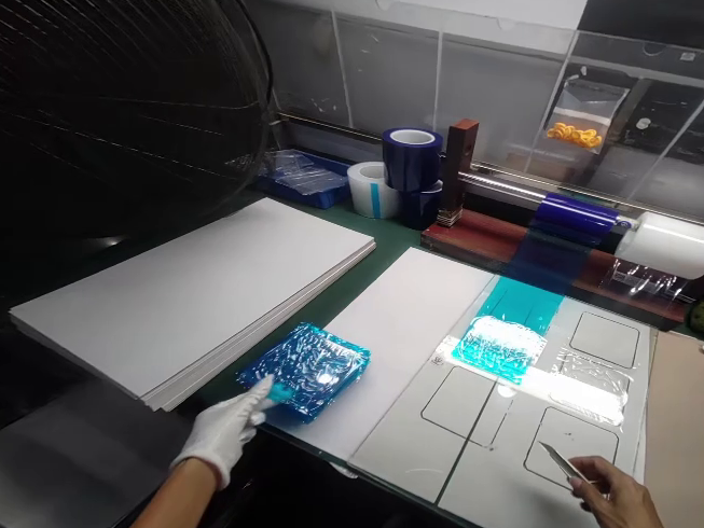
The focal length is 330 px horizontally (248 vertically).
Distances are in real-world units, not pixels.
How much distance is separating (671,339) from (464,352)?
0.41 m

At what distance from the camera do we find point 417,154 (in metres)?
0.68

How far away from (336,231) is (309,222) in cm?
6.7

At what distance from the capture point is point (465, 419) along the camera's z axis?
1.515 feet

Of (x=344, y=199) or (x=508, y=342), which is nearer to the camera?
(x=508, y=342)

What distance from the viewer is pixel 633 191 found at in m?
0.53

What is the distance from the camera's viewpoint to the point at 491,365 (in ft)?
1.67

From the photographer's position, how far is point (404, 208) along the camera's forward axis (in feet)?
2.65

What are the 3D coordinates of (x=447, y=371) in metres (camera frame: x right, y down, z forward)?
(0.152, 0.235, 0.524)

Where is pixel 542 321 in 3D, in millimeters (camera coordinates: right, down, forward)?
(354, 148, 561)

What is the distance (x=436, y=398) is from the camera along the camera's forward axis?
49.6 cm

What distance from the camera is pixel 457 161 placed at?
57.0 centimetres

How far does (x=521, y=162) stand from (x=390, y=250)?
14.50 inches

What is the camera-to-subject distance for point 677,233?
0.41m

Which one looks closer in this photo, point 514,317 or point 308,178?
point 514,317

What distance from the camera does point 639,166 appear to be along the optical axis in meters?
0.48

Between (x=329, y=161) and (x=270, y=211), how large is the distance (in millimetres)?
262

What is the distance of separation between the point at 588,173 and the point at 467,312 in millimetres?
435

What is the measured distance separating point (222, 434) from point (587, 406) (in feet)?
1.61

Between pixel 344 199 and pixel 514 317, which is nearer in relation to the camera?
pixel 514 317

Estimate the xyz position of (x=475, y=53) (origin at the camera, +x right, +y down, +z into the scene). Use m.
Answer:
(0.202, -0.468, 0.535)
